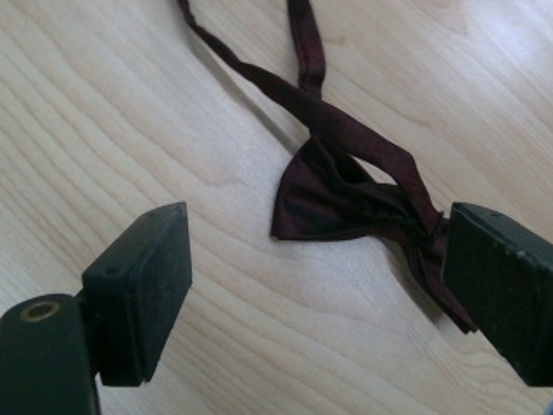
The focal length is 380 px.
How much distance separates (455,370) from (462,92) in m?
0.15

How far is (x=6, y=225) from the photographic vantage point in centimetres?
16.7

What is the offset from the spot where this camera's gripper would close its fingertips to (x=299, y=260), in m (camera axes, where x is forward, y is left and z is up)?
(0.071, 0.001, -0.017)

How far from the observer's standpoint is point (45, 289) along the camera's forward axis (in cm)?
16.6

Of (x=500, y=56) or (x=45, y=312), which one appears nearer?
(x=45, y=312)

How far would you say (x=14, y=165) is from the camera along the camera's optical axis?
0.558 feet

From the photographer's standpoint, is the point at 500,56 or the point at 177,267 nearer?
the point at 177,267

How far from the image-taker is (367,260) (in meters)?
0.19

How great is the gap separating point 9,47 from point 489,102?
248mm

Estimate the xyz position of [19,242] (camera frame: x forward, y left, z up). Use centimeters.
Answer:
(16.7, 11.2, -1.6)

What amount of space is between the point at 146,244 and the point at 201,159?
108 millimetres

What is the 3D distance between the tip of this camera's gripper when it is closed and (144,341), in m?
0.06

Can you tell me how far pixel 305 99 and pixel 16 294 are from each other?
15.0 cm

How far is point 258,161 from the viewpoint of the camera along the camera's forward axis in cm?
18.6

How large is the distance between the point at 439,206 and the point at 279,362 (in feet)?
0.38

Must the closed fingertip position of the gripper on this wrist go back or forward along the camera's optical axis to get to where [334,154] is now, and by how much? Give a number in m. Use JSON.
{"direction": "forward", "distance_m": 0.062}

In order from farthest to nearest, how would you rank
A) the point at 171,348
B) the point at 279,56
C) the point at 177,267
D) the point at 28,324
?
the point at 279,56 → the point at 171,348 → the point at 177,267 → the point at 28,324

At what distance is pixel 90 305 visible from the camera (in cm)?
6.9

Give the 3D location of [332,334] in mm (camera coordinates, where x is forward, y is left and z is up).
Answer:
(181, -27, -62)

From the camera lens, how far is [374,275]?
0.19 meters

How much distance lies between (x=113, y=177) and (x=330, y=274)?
0.11m

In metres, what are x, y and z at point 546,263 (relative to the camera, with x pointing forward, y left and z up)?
(0.068, -0.050, -0.010)

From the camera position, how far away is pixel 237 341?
174mm

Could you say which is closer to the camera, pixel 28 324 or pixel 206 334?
pixel 28 324

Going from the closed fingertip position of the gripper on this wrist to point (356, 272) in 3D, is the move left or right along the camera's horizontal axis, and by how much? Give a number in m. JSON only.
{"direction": "right", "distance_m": 0.028}

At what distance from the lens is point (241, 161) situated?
185 mm

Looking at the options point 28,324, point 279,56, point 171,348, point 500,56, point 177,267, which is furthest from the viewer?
point 500,56
